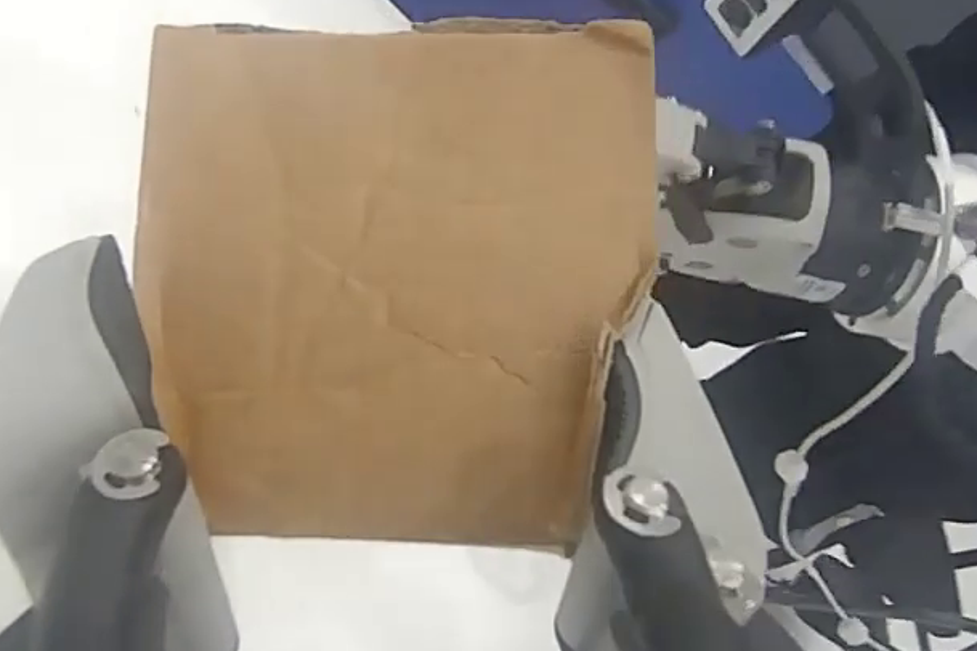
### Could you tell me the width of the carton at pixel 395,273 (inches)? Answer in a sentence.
The width of the carton at pixel 395,273 is 3.1 inches.

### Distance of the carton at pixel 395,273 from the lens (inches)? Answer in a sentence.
The carton at pixel 395,273 appears at a camera distance of 4.6 inches.

